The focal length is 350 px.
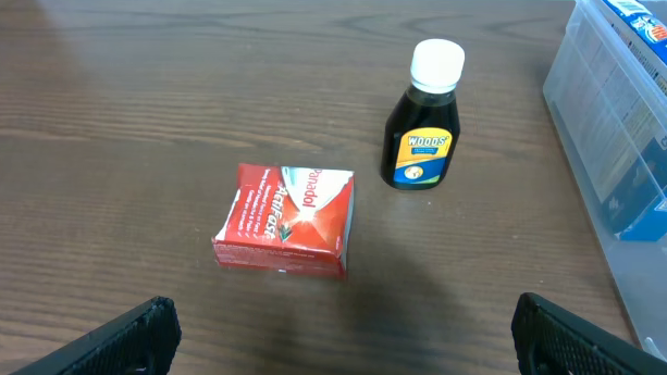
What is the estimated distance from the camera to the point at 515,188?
0.282m

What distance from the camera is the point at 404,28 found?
0.467 meters

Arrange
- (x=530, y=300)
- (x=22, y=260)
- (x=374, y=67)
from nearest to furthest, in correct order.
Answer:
(x=530, y=300), (x=22, y=260), (x=374, y=67)

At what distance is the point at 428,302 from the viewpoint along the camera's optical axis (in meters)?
0.222

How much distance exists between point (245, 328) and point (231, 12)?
17.97 inches

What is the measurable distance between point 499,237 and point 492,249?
0.043ft

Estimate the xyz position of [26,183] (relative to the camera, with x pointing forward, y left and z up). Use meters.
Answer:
(0.295, 0.257, 0.004)

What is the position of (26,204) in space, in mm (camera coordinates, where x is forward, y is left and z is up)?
(279, 243, -14)

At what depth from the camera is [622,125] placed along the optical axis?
0.755ft

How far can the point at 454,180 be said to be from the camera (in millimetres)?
289

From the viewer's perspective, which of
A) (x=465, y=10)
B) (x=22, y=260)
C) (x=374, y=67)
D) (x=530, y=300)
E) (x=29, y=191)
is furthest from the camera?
(x=465, y=10)

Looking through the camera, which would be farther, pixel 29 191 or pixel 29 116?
pixel 29 116

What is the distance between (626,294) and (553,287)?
0.147ft

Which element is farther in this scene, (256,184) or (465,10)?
(465,10)

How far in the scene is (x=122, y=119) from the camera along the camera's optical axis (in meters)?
0.350

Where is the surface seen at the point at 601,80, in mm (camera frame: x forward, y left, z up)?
(264, -204, 81)

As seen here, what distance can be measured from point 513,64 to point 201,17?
41.6 centimetres

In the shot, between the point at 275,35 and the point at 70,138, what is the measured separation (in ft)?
0.865

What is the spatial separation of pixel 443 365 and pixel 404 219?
0.103m

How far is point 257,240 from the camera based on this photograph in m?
0.217

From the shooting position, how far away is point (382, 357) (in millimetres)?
202

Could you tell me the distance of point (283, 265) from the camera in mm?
230
